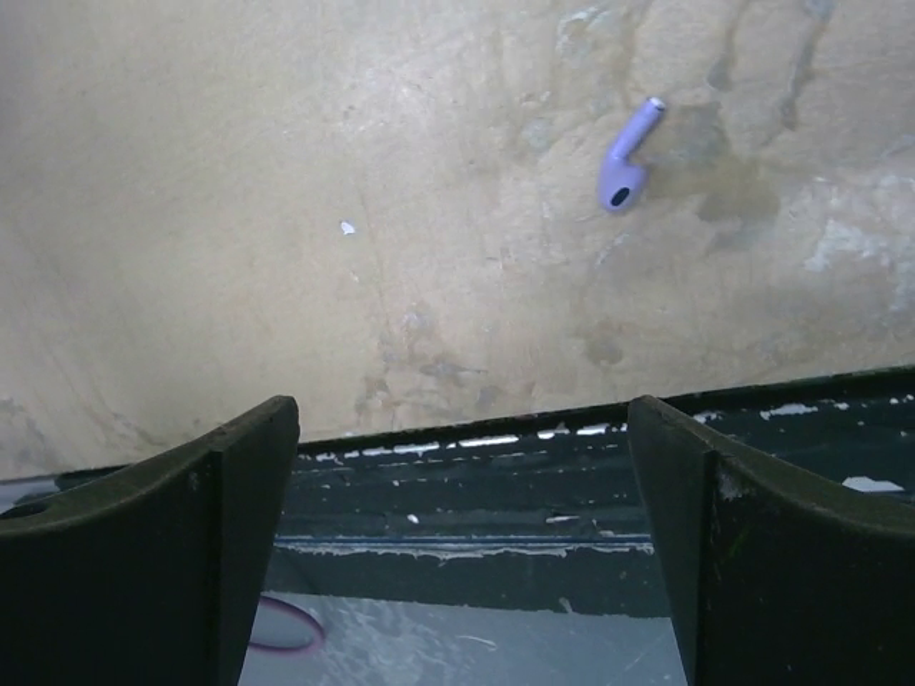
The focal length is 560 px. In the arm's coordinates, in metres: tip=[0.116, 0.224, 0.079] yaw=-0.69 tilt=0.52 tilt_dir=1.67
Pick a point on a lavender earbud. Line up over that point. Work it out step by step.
Lavender earbud: at (621, 185)
Going straight down, the gripper lands at: (538, 300)
Gap right in the picture ~ 0.027 m
Gap up in the picture ~ 0.049 m
Picture right, in the arm's axes = (cos(yaw), sin(yaw)) = (cos(-0.69), sin(-0.69)) = (0.771, -0.637)
Picture up, in the arm's axes = (-sin(yaw), cos(yaw)) = (0.637, 0.771)
Move = gap right * picture right + gap up * picture up = 0.027 * (0.771, -0.637) + 0.049 * (0.637, 0.771) = (0.052, 0.021) m
New position = tip + move = (0.116, 0.224) + (0.052, 0.021) = (0.168, 0.245) m
Distance to move = sqrt(0.052**2 + 0.021**2) = 0.056 m
Lined up before moving (within 0.02 m)? 0.056 >= 0.02, so no
